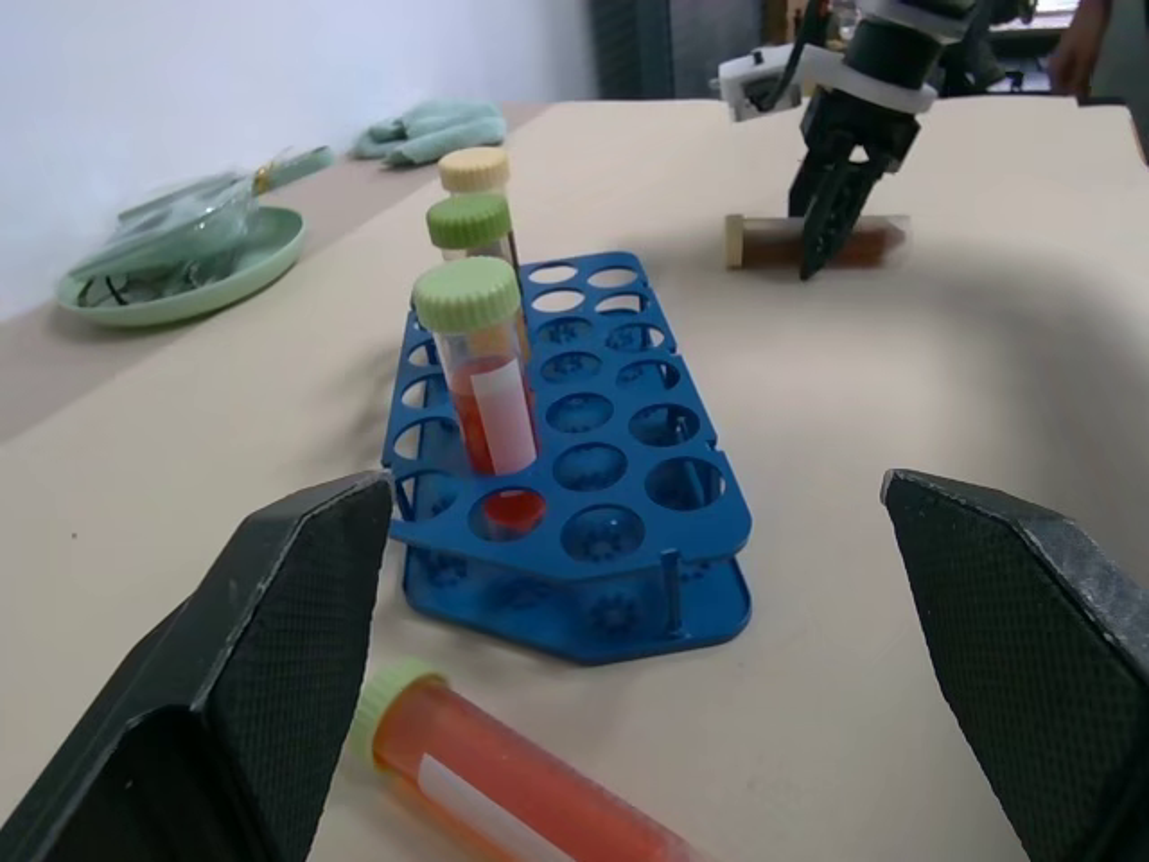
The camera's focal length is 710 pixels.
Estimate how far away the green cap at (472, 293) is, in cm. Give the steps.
Actual span ≈ 3.3 cm
Endpoints: (416, 305), (518, 285)
Apparent span = √((518 - 416)² + (305 - 285)²) = 104 px
Depth = focal length × actual span / apparent span = 710 × 3.3 / 104 = 22.5 cm
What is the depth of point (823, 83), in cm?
39.5
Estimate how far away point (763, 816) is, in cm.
19.3
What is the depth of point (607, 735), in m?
0.218
